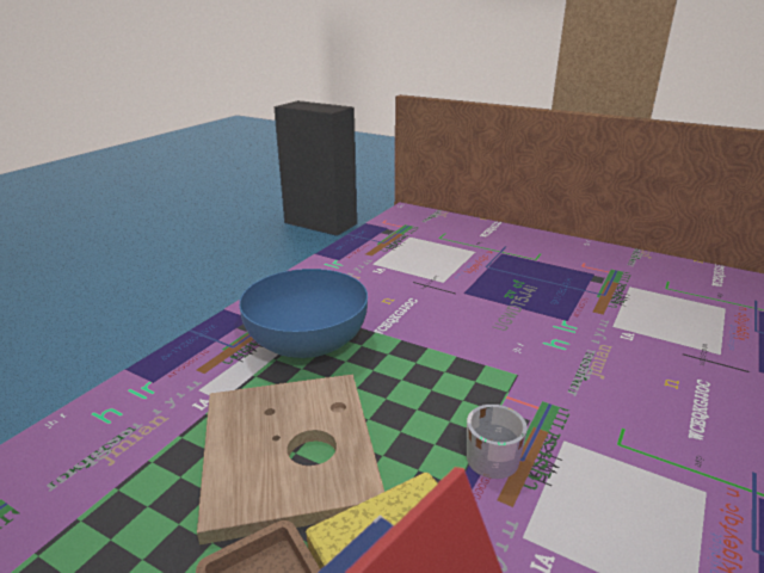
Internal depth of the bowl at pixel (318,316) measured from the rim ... 6 centimetres
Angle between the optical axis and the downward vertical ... 62°
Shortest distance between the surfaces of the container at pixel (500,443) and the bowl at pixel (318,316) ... 17 centimetres
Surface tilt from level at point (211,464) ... 0°
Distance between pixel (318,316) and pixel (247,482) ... 27 centimetres
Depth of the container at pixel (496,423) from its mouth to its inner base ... 4 centimetres
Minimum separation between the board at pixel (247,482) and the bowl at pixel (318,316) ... 3 centimetres
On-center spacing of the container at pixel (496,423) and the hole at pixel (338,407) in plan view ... 15 centimetres
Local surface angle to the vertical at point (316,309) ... 51°
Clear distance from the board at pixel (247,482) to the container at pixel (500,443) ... 8 centimetres
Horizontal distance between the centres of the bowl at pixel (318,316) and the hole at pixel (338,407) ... 14 centimetres
